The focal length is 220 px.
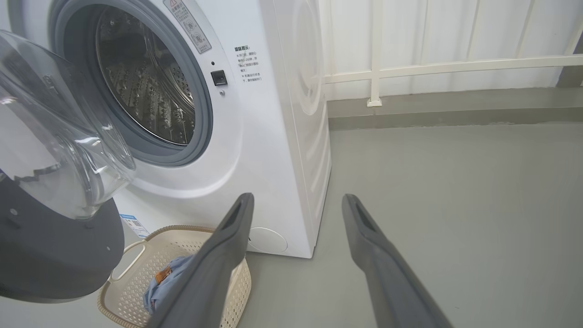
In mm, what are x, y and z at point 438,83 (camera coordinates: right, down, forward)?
(694, -379, 1010)

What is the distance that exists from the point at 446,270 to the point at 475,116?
713mm

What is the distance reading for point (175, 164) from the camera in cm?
47.9

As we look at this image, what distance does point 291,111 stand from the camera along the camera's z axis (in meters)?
0.367

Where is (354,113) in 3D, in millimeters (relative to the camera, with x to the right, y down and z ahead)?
(301, -239, 1033)

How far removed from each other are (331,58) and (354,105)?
9.76 inches

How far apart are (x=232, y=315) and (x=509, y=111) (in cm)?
115.6

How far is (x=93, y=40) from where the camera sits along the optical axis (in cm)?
42.5

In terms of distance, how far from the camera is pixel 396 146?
2.886 ft

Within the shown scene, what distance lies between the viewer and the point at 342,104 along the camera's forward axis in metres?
1.126

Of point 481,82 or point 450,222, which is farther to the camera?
point 481,82

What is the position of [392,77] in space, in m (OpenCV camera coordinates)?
(0.455, -0.385, 0.966)

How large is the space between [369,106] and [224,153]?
847 millimetres

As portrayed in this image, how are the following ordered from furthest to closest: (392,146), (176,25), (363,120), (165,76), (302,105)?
1. (363,120)
2. (392,146)
3. (165,76)
4. (302,105)
5. (176,25)

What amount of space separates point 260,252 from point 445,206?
52.0 centimetres

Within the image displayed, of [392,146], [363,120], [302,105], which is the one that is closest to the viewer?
[302,105]

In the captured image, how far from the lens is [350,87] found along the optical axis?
109.1 cm

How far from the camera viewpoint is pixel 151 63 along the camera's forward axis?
63.8 centimetres

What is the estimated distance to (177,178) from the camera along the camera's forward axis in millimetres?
506

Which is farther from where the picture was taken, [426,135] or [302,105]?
[426,135]

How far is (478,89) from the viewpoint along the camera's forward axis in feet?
3.221

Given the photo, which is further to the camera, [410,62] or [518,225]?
[410,62]

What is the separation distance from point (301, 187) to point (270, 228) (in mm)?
139
